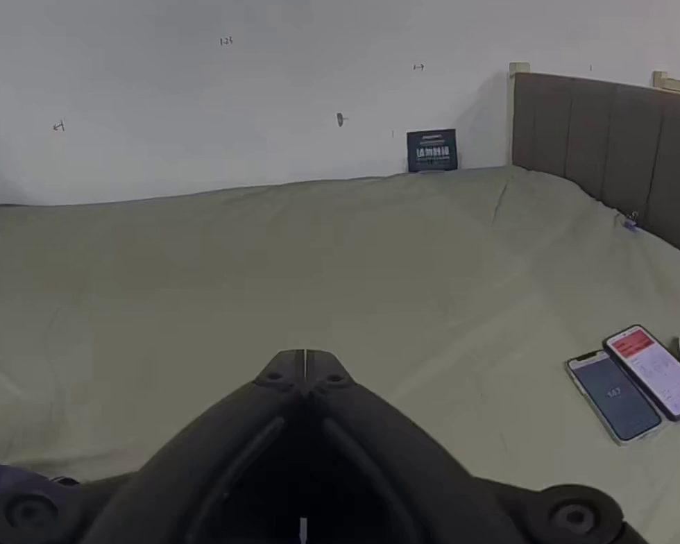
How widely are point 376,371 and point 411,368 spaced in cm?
4.4

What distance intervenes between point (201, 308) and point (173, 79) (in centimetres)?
83.2

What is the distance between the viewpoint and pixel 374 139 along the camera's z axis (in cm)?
122.6

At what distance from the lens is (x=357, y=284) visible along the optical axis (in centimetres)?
66.5

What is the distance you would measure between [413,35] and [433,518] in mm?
1300

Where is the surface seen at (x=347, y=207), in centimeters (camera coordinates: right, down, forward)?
(2.0, -15.9, 97.3)

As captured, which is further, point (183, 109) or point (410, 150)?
point (410, 150)

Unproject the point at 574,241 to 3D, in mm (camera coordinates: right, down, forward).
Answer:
(453, -39, 684)

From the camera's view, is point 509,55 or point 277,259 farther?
point 509,55

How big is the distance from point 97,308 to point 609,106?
3.674 feet

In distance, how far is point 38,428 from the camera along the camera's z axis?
37.3cm

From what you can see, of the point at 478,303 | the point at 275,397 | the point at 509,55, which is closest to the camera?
the point at 275,397

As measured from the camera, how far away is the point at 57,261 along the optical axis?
2.424ft

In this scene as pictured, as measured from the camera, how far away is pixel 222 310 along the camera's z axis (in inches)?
23.97

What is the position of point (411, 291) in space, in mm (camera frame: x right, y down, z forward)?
(115, 34, 634)

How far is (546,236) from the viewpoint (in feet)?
2.352

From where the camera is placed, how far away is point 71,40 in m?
0.918

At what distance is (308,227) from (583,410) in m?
0.656

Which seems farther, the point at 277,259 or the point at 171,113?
the point at 171,113

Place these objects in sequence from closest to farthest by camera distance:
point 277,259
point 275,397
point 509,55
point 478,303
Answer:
1. point 275,397
2. point 478,303
3. point 277,259
4. point 509,55

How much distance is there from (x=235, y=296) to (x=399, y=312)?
0.265 meters

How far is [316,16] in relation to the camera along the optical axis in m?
1.011

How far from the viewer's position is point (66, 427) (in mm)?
385
